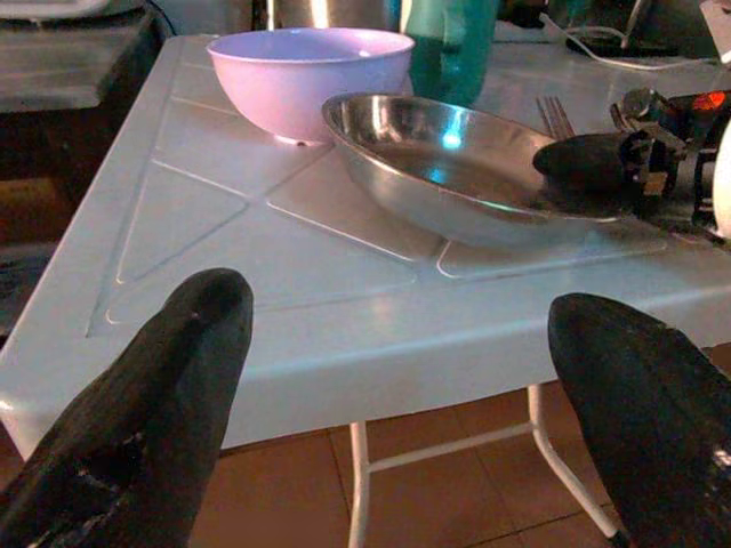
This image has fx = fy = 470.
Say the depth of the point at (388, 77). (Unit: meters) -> It's 0.312 m away.
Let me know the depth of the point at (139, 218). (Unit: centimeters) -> About 25.1 cm from the camera.
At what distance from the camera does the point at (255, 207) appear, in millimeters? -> The depth is 264 mm.
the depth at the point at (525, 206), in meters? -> Roughly 0.257 m from the viewpoint.
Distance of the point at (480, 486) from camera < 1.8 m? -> Yep.
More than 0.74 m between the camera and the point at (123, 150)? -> Nope.
